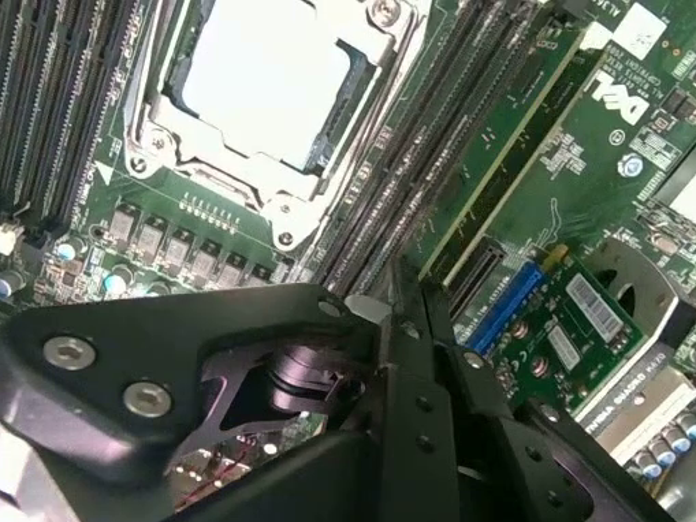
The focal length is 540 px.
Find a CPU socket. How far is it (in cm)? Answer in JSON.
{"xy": [270, 93], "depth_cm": 16.9}
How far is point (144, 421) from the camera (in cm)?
7.0
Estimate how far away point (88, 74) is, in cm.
17.1
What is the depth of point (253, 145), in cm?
17.8
